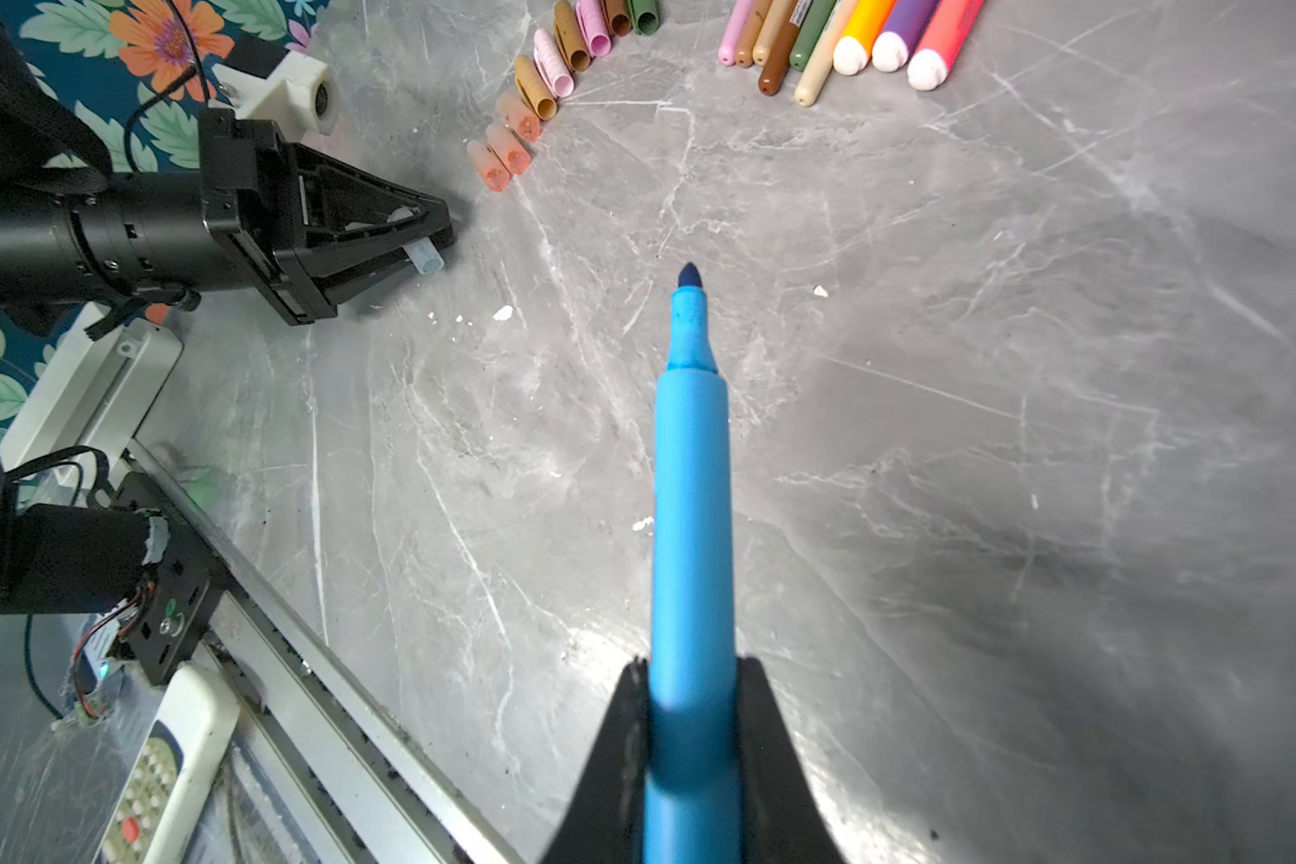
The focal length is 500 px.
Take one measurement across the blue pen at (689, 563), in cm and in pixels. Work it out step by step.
Physical size ≈ 1.3 cm
Opposite edges: (653, 563), (732, 563)
Size in pixels = 732 − 653 = 79 px
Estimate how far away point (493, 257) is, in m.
0.30
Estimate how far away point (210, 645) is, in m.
0.31
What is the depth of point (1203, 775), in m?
0.12
